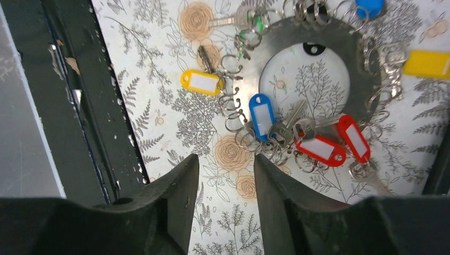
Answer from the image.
> Is the bare silver key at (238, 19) off the gripper's direction of travel by a distance of at most 5 centimeters? Write 1 for yes and 0 for no.
1
> Would you say the blue-tagged key at (261, 111) or the yellow tag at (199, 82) is closer to the gripper's fingertips?
the blue-tagged key
